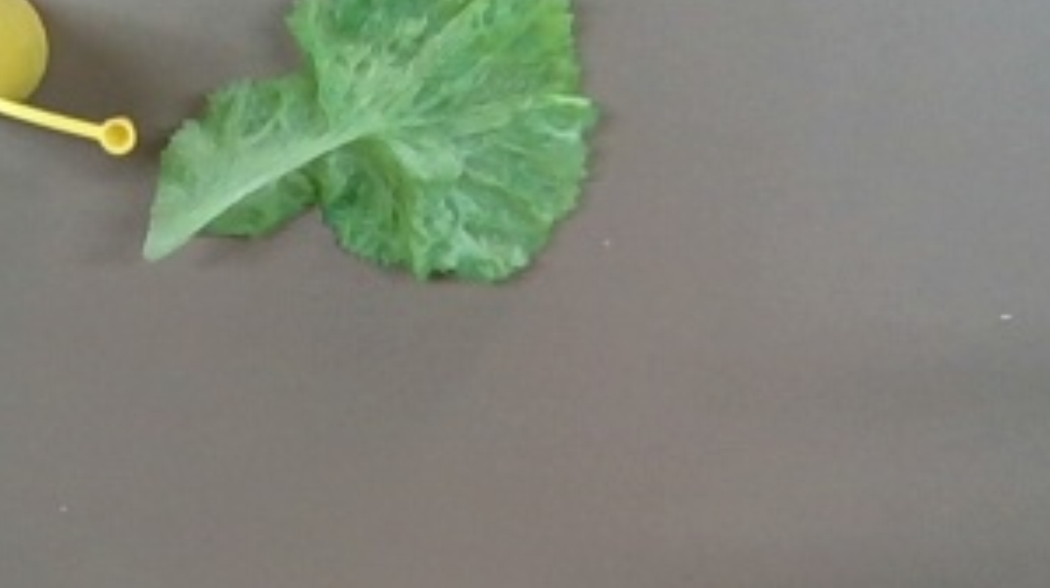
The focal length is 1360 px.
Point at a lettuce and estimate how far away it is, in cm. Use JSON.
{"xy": [400, 120], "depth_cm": 49.2}
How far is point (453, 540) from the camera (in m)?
0.558
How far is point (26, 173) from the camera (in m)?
0.524
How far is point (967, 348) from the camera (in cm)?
52.5
